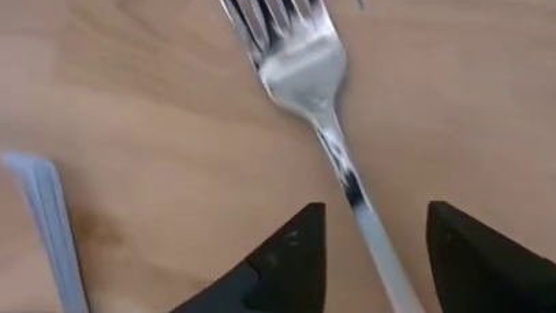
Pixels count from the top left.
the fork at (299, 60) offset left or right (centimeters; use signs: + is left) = 1.9
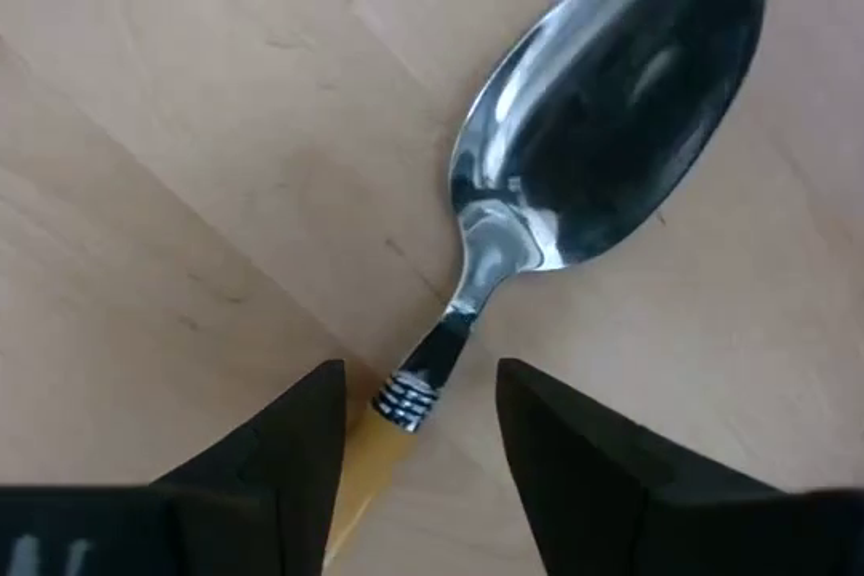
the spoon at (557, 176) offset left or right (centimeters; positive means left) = -2.6
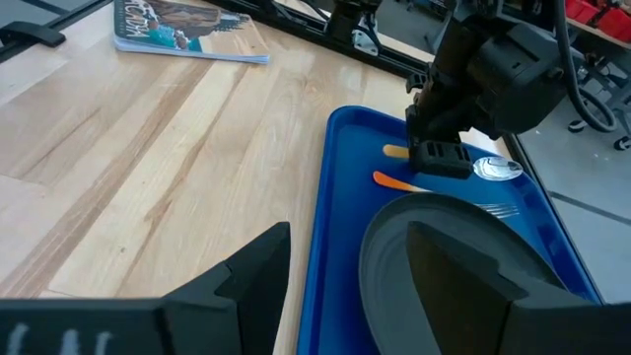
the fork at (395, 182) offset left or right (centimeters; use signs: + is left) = -9.1
